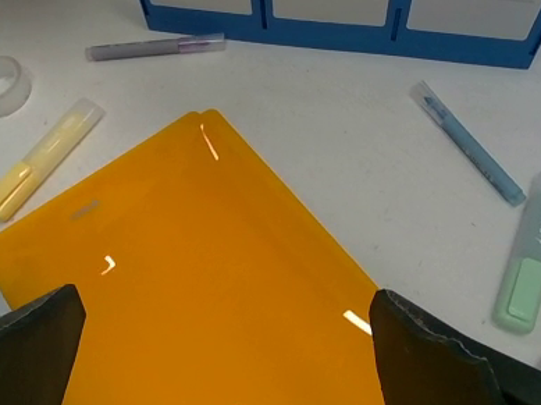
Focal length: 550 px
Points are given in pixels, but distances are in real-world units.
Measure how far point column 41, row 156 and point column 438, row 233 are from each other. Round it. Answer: About 30 cm
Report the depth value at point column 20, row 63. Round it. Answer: About 48 cm
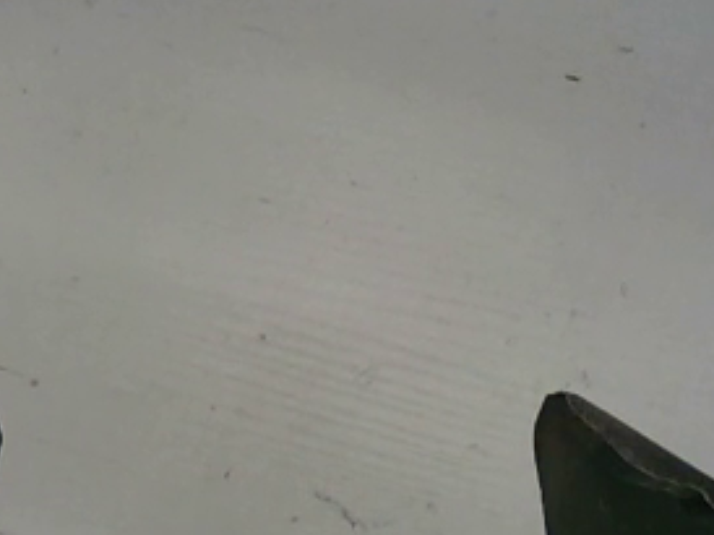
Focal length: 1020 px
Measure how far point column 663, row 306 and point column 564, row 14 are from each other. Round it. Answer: About 10 cm
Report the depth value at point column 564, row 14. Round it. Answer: About 35 cm
